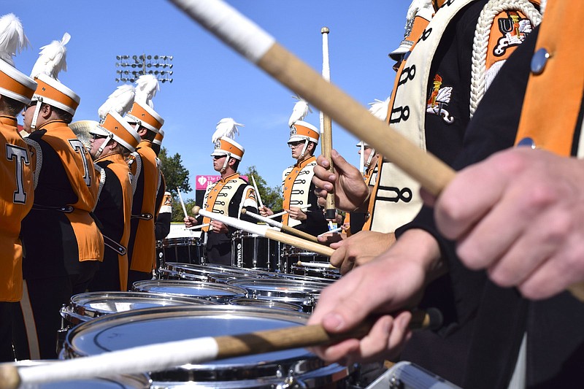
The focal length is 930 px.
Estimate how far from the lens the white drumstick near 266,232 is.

179.0 cm

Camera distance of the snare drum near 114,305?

188.4 cm

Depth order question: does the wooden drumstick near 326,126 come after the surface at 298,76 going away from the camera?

yes

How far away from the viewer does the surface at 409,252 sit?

118.0 cm

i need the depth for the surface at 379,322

115.3 cm

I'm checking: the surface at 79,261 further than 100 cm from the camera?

yes

